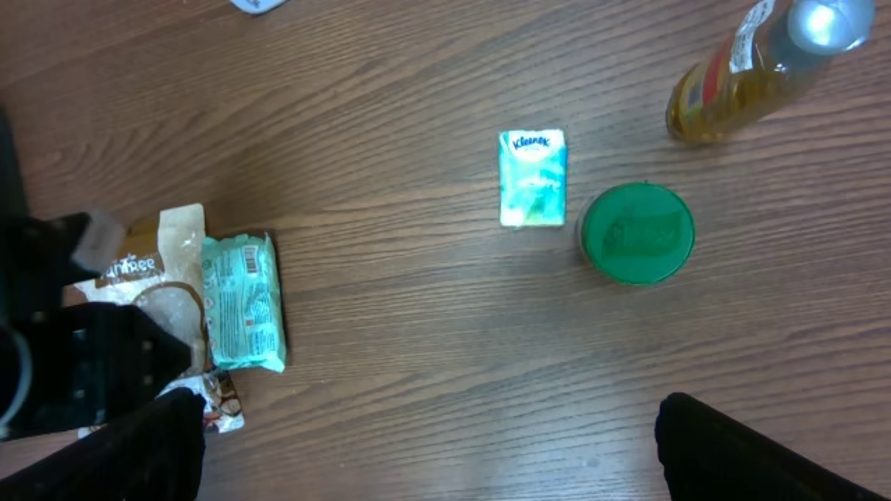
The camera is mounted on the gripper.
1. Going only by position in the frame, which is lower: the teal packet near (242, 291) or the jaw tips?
The jaw tips are lower in the frame.
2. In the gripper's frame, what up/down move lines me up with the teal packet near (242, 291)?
It's 13.9 centimeters down.
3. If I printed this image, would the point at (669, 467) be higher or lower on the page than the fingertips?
The point at (669, 467) is lower in the image.
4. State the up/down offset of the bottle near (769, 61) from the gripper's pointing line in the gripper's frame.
6.4 centimeters up in the tool frame.
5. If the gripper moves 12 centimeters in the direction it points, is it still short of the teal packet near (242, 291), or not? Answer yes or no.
yes
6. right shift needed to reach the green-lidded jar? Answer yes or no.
yes
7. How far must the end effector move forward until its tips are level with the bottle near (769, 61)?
Roughly 16.1 centimeters.
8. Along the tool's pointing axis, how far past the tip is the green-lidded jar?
Looks like 19.2 centimeters.
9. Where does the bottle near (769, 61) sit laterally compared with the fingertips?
It comes to 15.6 centimeters to the right.
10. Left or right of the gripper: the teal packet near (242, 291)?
Looks like left.
